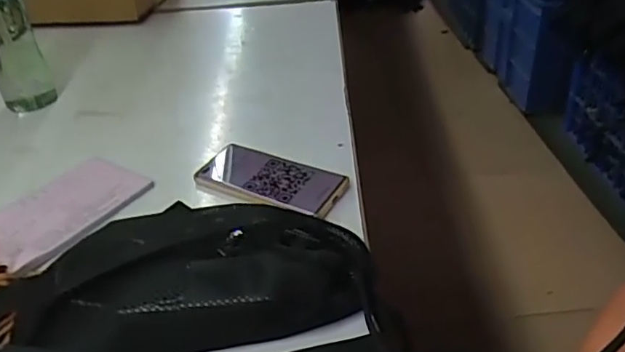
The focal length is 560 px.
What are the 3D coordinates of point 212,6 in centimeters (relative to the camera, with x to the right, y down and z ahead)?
(-20.2, -34.3, 111.8)

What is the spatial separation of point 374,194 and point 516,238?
1.895ft

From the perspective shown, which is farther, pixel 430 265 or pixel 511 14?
pixel 511 14

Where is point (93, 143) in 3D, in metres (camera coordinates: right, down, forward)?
(-0.290, -0.043, 0.740)

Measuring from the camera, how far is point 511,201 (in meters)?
2.089

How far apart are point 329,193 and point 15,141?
43.4 centimetres

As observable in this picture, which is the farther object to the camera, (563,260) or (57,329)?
(563,260)

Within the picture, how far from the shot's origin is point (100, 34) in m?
1.048

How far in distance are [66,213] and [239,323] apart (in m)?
0.268

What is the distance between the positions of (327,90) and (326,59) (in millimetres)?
97

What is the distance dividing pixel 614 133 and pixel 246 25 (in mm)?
1231

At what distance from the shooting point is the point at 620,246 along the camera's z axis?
6.618 ft

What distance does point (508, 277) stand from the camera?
1.995 metres

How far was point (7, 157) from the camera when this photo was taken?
0.711m

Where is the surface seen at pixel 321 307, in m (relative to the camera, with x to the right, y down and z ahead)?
(0.008, 0.105, 0.449)

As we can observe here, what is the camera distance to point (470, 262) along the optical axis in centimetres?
200.5

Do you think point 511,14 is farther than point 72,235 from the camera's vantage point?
Yes

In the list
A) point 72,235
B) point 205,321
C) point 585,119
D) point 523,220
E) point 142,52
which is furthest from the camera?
point 523,220

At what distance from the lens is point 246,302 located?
429 millimetres

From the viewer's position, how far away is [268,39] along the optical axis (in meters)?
1.078

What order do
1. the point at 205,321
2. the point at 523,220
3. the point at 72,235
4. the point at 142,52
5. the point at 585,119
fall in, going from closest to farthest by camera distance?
the point at 205,321 < the point at 72,235 < the point at 142,52 < the point at 585,119 < the point at 523,220

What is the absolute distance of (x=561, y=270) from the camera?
1.995 m

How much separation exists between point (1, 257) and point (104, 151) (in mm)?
227
